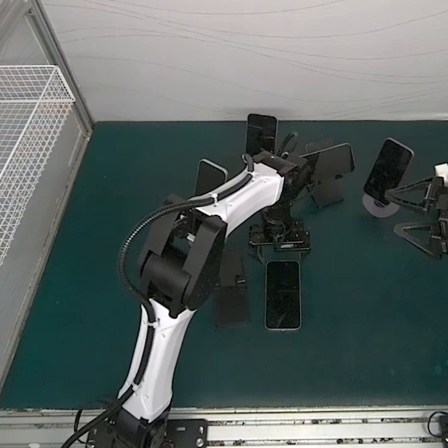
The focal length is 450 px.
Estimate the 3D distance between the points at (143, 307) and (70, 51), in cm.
75.3
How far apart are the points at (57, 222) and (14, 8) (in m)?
0.491
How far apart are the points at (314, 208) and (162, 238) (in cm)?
54.0
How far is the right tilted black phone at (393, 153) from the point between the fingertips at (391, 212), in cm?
25.9
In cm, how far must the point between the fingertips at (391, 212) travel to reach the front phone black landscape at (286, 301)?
30.3
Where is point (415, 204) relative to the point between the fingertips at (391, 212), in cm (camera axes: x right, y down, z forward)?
1.7, -2.0, -8.3
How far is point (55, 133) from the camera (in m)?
0.763
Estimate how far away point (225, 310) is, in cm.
90.0
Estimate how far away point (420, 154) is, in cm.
94.5
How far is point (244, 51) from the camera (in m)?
1.083
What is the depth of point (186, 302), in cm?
56.4
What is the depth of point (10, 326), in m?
0.923
